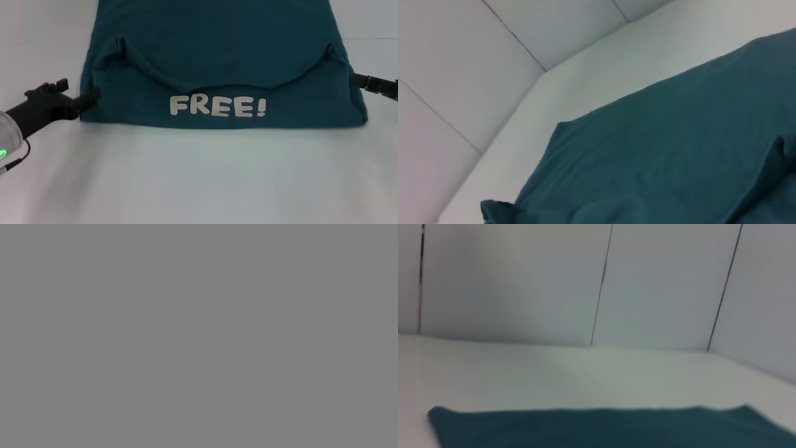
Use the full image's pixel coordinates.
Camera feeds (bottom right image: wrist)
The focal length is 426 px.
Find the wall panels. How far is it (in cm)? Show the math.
Pixel: (514, 275)
Opposite edges: (423, 276), (599, 282)
Apparent size = √((599 − 423)² + (282 − 276)²) = 176 px
Real size ≈ 38.2 cm
Depth = focal length × real size / apparent size = 426 × 38.2 / 176 = 92.5 cm
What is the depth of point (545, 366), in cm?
80.5
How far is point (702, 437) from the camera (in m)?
0.589
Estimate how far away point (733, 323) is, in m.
1.136
